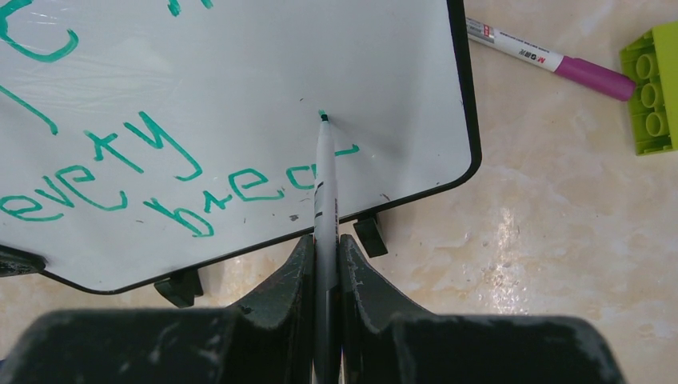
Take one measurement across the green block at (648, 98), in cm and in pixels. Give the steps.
Real span ≈ 6.4 cm
Endpoints: (648, 31), (648, 154)
Span in the image = 154 - 31 = 123 px
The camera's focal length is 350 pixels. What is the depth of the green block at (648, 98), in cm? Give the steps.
Depth = focal length × real span / span in the image = 350 × 6.4 / 123 = 18.2 cm
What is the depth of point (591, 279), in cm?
20.8
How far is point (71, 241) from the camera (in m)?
0.22
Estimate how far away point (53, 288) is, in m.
0.31
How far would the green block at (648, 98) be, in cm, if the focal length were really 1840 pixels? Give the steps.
Depth = focal length × real span / span in the image = 1840 × 6.4 / 123 = 95.7 cm
